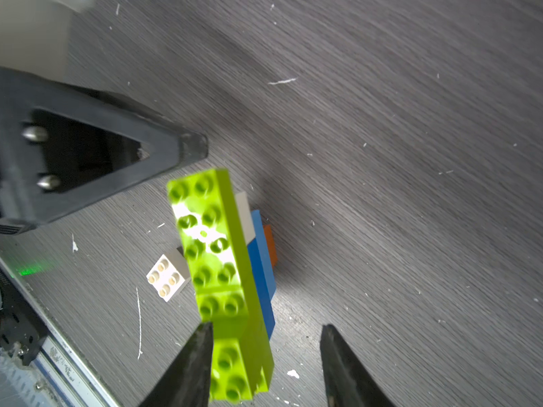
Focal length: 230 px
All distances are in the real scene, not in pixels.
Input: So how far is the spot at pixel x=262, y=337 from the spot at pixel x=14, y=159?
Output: About 139 mm.
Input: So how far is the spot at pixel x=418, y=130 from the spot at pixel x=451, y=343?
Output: About 149 mm.
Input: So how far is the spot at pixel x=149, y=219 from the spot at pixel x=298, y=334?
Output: About 180 mm.
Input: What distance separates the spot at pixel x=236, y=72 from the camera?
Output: About 200 mm.
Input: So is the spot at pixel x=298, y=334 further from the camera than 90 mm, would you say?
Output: Yes.
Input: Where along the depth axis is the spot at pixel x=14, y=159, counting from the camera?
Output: About 103 mm.
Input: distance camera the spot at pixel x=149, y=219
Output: About 239 mm.
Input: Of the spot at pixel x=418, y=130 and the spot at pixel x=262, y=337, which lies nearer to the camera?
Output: The spot at pixel x=262, y=337.
